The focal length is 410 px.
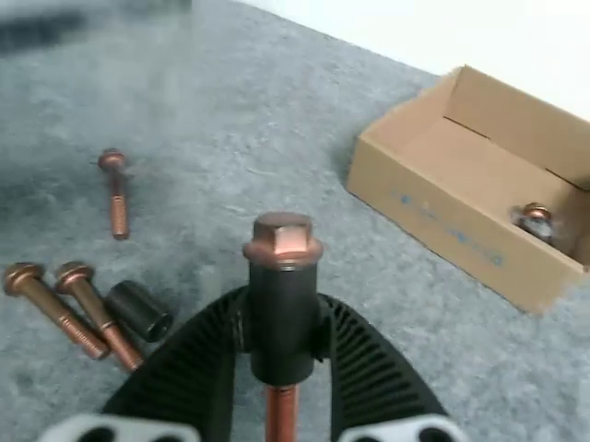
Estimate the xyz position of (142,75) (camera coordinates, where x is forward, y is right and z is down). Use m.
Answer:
(0.384, -0.150, -0.135)

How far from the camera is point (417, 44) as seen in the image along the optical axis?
0.442 m

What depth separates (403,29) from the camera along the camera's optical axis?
0.440 metres

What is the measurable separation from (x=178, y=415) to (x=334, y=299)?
0.183 ft

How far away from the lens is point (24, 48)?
39.3 cm

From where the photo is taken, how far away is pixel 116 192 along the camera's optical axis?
0.906 ft

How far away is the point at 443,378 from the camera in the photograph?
222 mm

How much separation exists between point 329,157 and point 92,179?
175mm

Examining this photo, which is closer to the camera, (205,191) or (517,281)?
(517,281)

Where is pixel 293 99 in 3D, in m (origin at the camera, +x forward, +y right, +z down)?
(0.383, -0.011, -0.112)

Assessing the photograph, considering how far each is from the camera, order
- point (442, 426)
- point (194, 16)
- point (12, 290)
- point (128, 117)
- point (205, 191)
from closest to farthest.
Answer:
point (442, 426)
point (12, 290)
point (205, 191)
point (128, 117)
point (194, 16)

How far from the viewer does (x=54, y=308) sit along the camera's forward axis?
0.220 meters

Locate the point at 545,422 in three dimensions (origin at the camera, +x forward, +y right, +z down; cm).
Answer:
(21.2, 12.2, 10.3)

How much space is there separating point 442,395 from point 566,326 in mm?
98

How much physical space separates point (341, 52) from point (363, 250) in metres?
0.268

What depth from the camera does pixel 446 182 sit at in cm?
32.8

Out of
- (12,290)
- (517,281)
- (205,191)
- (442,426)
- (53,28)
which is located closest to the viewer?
(442,426)

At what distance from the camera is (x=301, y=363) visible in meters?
0.116

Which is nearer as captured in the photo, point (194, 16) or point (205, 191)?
point (205, 191)

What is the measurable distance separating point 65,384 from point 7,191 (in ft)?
0.486

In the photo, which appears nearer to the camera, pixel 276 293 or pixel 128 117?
pixel 276 293

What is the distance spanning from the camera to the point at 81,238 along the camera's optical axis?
0.847 ft

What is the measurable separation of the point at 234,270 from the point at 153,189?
9.0 centimetres
